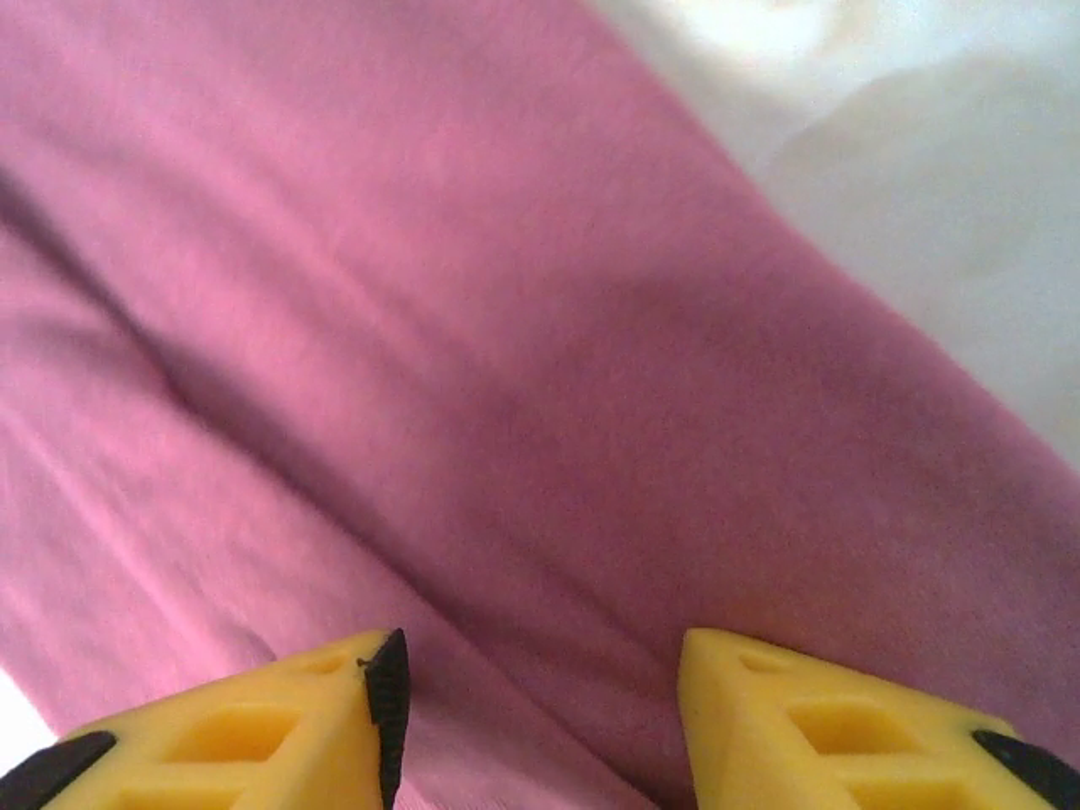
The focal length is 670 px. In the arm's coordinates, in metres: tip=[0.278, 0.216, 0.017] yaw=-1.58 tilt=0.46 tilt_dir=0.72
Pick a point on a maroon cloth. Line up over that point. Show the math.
Maroon cloth: pixel (402, 321)
Going straight down, the gripper lands at: (552, 651)
Gap right in the image: about -0.022 m
Gap up in the image: about 0.048 m
Image right, in the arm's axes = (cos(yaw), sin(yaw)) = (cos(-1.58), sin(-1.58)) = (-0.009, -1.000)
Image up, in the arm's axes = (-sin(yaw), cos(yaw)) = (1.000, -0.009)
Move = gap right * image right + gap up * image up = -0.022 * (-0.009, -1.000) + 0.048 * (1.000, -0.009) = (0.048, 0.022) m
Goal = tip + move = (0.278, 0.216) + (0.048, 0.022) = (0.326, 0.238) m
Distance to move = sqrt(0.048^2 + 0.022^2) = 0.053 m
Lined up before moving (within 0.02 m)? 0.053 >= 0.02, so no
